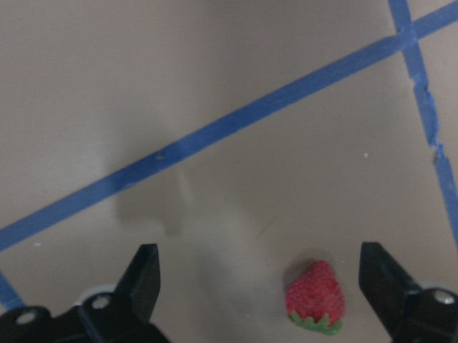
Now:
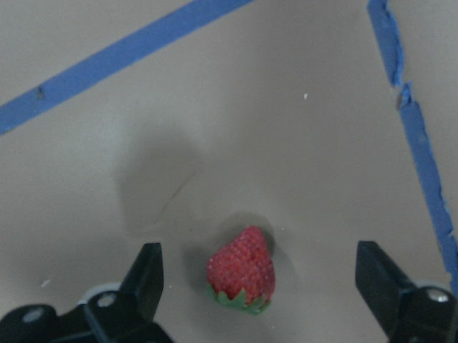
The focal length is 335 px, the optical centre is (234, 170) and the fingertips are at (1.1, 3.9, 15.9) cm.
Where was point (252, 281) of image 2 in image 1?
[334, 307]
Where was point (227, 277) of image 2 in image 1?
[310, 305]
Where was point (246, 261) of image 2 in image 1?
[327, 291]
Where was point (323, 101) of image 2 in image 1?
[378, 159]
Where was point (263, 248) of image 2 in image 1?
[335, 277]
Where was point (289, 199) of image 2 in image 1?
[349, 236]
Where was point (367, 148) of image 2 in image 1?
[410, 194]
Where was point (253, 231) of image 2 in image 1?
[324, 265]
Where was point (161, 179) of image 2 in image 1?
[250, 223]
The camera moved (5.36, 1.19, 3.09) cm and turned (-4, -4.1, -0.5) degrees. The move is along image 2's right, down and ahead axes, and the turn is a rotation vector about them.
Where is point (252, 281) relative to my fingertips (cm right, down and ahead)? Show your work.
In image 1: (334, 307)
Lens distortion: small
Corrected for the turn = (334, 307) rotated by (4, 4.1, 0.5) degrees = (357, 284)
Parallax in x = 357 - 252 = 105 px
Pixels from centre = 357 - 234 = 123 px
Depth = (focal length * move right - pixels from centre * move ahead) / parallax = (335 * 5.36 - 123 * 3.09) / 105 = (1795.6 - 380.07) / 105 = 1415.53 / 105 = 13.5 cm
Right of the camera = (x - centre x) * depth / focal length = (252 - 234) * 13.5 / 335 = 0.7 cm
Down from the camera = (y - centre y) * depth / focal length = (281 - 170) * 13.5 / 335 = 4.5 cm
Offset = (right, down, depth) - fingertips = (0.7, 4.5, 13.5) - (1.1, 3.9, 15.9) = (-0.4, 0.6, -2.4) cm
Between the fingers? maybe
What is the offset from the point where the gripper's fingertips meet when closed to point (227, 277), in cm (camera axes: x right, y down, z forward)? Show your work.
In image 1: (310, 305)
Lens distortion: small
Corrected for the turn = (310, 305) rotated by (4, 4.1, 0.5) degrees = (332, 281)
Parallax in x = 332 - 227 = 105 px
Pixels from centre = 332 - 234 = 98 px
Depth = (focal length * move right - pixels from centre * move ahead) / parallax = (335 * 5.36 - 98 * 3.09) / 105 = (1795.6 - 302.82) / 105 = 1492.78 / 105 = 14.2 cm
Right of the camera = (x - centre x) * depth / focal length = (227 - 234) * 14.2 / 335 = -0.3 cm
Down from the camera = (y - centre y) * depth / focal length = (277 - 170) * 14.2 / 335 = 4.5 cm
Offset = (right, down, depth) - fingertips = (-0.3, 4.5, 14.2) - (1.1, 3.9, 15.9) = (-1.4, 0.6, -1.7) cm
Between the fingers? yes
